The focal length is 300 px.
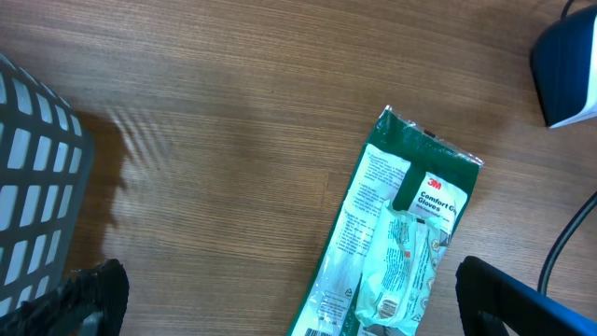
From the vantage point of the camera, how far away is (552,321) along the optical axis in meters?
0.060

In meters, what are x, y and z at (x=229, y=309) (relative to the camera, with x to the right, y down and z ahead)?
(-0.070, 0.140, 0.300)

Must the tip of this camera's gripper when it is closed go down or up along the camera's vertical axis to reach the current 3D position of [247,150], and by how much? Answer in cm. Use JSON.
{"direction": "up", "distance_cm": 5.2}

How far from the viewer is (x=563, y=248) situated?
0.363 m

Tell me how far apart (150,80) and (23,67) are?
117 mm

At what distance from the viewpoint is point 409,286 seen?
284 mm

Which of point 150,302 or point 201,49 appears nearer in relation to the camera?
point 150,302

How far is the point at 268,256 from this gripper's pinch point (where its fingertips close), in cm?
22.4

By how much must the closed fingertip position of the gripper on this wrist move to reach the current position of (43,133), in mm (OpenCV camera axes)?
(-168, -57, 103)

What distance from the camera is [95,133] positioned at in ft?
0.970

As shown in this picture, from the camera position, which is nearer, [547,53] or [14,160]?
[14,160]

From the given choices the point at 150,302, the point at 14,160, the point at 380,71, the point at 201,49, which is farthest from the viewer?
the point at 380,71

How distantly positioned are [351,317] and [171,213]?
0.676ft

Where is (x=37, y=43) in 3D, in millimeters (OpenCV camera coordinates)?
(-257, -123, 295)

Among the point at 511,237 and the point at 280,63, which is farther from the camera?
the point at 511,237

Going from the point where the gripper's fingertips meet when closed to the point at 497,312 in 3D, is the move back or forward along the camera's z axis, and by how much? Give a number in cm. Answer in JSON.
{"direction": "back", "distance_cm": 2.2}

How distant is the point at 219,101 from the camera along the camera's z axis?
12.43 inches

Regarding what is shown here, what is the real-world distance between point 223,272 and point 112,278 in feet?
0.767

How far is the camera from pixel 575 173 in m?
0.373

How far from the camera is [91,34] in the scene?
0.303 m

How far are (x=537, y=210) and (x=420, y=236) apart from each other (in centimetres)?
18.3

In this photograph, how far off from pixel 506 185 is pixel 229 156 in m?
0.323

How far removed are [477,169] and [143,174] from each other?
36.2cm

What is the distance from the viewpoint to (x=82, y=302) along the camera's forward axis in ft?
0.231

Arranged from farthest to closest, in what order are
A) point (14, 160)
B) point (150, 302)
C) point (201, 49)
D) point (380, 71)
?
1. point (380, 71)
2. point (201, 49)
3. point (150, 302)
4. point (14, 160)

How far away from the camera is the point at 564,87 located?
0.335m

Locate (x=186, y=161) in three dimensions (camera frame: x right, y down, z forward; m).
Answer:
(-0.114, -0.007, 0.306)
